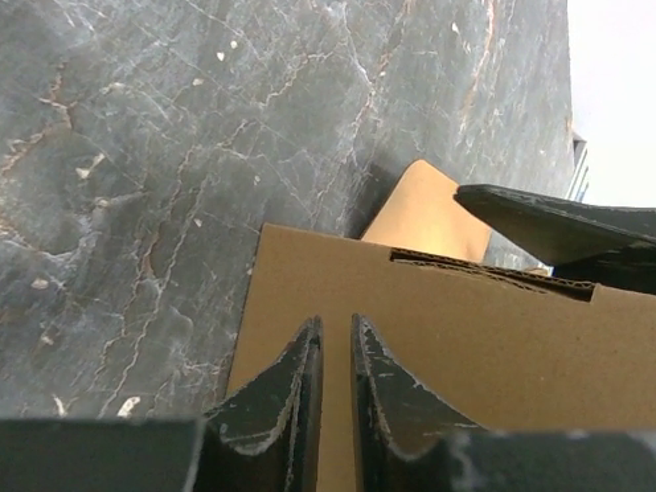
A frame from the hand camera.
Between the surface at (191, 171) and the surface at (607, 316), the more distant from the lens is the surface at (191, 171).
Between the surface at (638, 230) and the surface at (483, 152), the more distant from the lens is the surface at (483, 152).
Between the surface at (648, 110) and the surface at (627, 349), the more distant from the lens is the surface at (648, 110).
